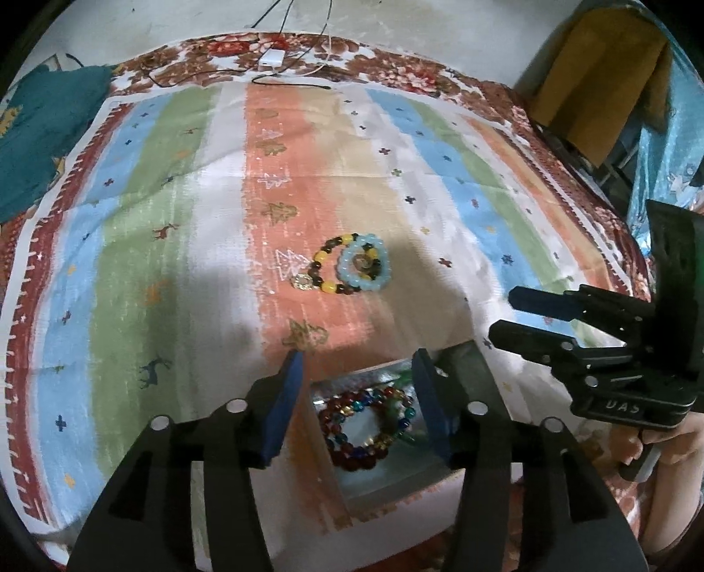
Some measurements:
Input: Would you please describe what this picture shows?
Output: Black gripper jaws reach over a colourful striped cloth where beaded bracelets lie, some on the cloth and others in an open metal tin, while a hand holds another black gripper at the right.
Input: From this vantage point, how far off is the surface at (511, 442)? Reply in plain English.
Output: Looks like 0.062 m.
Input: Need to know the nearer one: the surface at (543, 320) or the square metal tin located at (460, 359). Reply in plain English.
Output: The square metal tin located at (460, 359).
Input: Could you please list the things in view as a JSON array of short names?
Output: ["beaded bracelets", "metal tin", "striped cloth", "floral fabric", "black grippers", "hand", "cables", "white plug or adapter", "teal fabric", "brown cloth", "light blue fabric", "wall"]
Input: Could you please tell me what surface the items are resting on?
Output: A striped, patterned cloth
